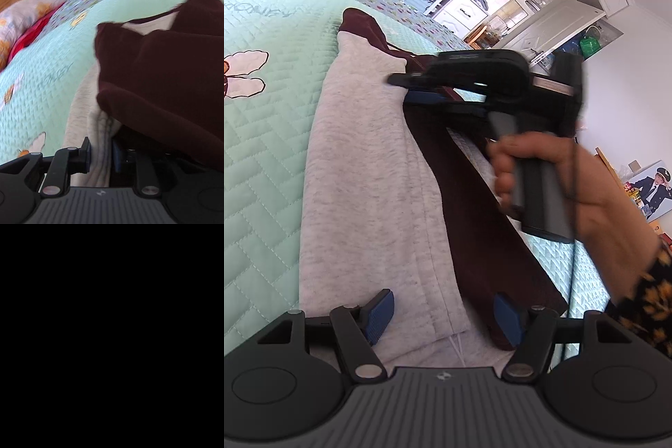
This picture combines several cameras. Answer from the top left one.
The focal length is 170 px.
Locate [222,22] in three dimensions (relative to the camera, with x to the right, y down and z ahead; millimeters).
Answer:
(142, -109, 155)

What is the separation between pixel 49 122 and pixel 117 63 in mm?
177

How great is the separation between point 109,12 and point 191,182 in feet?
1.621

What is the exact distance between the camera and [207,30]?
0.162m

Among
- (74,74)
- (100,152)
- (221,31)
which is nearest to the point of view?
(100,152)

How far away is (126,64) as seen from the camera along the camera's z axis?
6.66 inches

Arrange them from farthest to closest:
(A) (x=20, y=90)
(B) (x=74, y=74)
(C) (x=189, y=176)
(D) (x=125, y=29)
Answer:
1. (A) (x=20, y=90)
2. (B) (x=74, y=74)
3. (D) (x=125, y=29)
4. (C) (x=189, y=176)

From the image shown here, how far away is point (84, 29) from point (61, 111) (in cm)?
30.2

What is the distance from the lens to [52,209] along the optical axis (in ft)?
0.171

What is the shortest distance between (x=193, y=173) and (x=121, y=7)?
1.561 ft

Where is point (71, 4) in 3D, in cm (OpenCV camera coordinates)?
(-27.2, -73.3, 94.8)

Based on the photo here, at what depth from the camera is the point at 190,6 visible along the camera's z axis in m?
0.193

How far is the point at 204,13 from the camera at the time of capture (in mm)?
175

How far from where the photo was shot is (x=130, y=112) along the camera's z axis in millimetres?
126

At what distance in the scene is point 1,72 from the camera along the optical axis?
2.664ft

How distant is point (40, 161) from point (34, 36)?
3.588 feet

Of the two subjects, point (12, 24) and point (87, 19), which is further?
point (12, 24)

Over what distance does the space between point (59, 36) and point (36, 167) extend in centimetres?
60.9

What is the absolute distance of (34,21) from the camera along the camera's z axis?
0.965m

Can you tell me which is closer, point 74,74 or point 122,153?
point 122,153

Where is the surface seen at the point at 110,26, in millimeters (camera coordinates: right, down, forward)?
(-2, -135, 241)

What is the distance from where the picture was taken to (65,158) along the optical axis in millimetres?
84

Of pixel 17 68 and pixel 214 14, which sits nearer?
pixel 214 14
